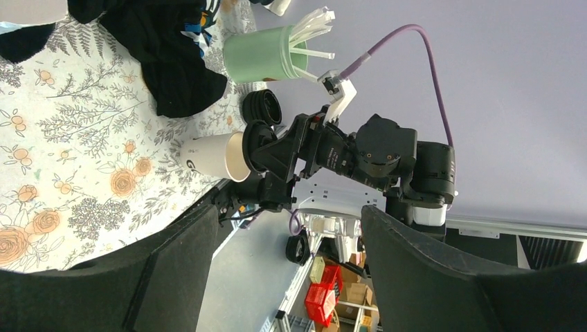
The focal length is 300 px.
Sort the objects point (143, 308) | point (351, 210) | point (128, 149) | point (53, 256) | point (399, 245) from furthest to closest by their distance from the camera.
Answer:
point (351, 210) → point (128, 149) → point (53, 256) → point (399, 245) → point (143, 308)

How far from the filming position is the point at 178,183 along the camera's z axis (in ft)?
1.765

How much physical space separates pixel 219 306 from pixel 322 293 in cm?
314.8

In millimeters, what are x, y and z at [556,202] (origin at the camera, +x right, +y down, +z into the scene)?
(679, 86, 763)

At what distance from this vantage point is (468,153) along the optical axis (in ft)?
2.581

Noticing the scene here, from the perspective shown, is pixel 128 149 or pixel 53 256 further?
pixel 128 149

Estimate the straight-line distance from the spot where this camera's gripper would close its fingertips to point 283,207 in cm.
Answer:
50.6

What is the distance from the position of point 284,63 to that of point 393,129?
33.9cm

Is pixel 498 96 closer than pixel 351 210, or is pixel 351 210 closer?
pixel 351 210

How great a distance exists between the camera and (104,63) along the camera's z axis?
0.404 m

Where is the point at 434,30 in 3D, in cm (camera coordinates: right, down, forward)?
(32.7, -32.5, 69.2)

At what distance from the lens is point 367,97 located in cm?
82.5

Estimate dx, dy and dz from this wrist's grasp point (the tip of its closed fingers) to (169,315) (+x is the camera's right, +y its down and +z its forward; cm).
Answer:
(-3.6, 2.6, -5.9)

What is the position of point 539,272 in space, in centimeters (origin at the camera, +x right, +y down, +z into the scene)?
(3.7, 1.6, 4.4)

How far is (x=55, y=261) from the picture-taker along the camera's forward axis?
0.356 m

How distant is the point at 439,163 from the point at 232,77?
18.99 inches

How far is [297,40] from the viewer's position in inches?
24.37

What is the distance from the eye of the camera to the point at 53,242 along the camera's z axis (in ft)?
1.163

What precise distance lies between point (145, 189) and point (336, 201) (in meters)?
0.356

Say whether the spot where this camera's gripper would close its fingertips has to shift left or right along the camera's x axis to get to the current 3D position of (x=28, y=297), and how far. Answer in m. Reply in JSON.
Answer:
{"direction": "left", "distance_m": 0.040}

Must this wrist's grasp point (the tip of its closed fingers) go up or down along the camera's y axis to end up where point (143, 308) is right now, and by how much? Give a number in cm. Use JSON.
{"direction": "down", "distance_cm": 1.7}

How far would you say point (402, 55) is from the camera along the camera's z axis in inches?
29.35

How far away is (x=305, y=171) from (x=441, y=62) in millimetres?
512

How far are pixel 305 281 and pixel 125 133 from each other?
3.410 m

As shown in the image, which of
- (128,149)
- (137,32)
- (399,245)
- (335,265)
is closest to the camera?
(399,245)

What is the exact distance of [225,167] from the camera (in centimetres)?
48.8

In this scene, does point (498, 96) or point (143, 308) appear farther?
point (498, 96)
